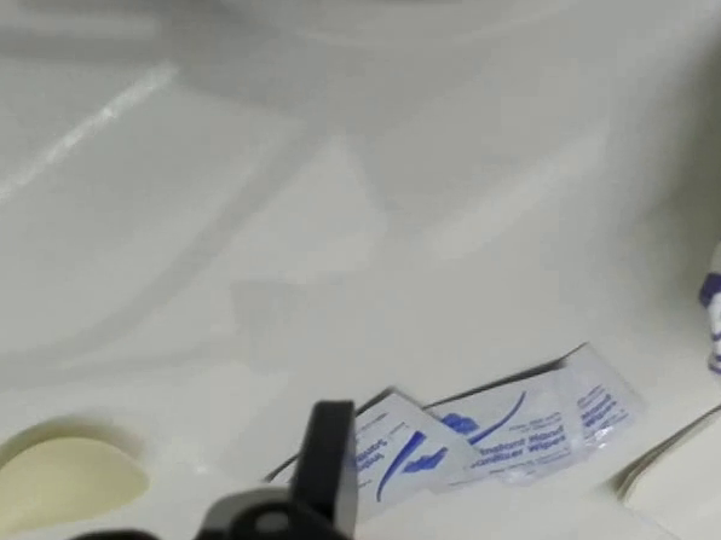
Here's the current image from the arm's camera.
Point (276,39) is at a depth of 7.3 inches.
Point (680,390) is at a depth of 11.9 inches.
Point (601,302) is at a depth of 10.3 inches.
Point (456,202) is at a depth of 8.8 inches.
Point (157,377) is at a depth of 9.7 inches.
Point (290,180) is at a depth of 8.3 inches.
